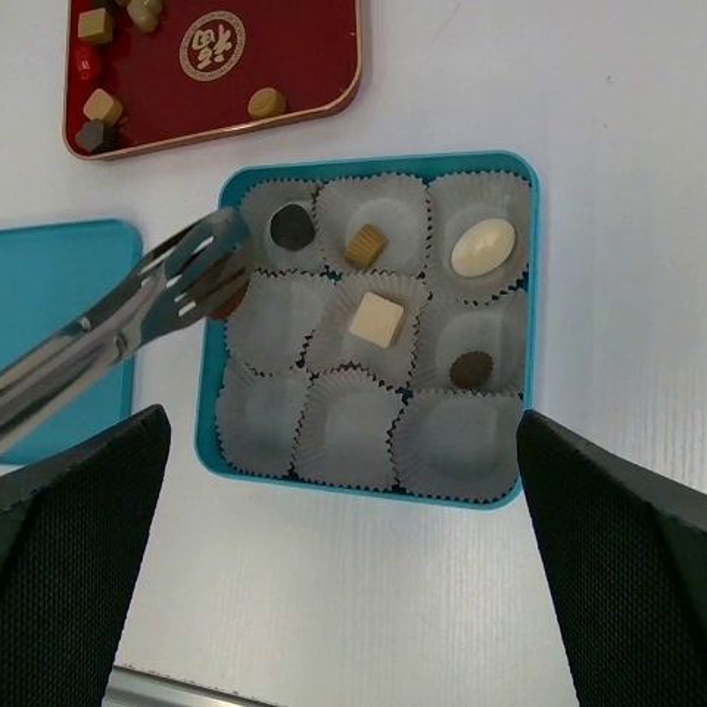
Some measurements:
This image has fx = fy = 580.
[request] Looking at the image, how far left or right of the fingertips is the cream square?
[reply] 17 mm to the right
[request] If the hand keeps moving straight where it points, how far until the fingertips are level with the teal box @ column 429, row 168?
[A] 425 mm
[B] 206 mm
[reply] B
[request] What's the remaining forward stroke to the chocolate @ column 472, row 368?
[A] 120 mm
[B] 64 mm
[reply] A
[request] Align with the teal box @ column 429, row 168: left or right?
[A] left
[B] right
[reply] B
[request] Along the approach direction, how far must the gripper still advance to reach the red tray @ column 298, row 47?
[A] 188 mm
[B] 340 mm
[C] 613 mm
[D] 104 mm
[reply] B
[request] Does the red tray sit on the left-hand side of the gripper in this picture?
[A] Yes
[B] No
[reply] A
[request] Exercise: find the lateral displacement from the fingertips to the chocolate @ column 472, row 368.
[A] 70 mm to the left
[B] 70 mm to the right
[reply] B
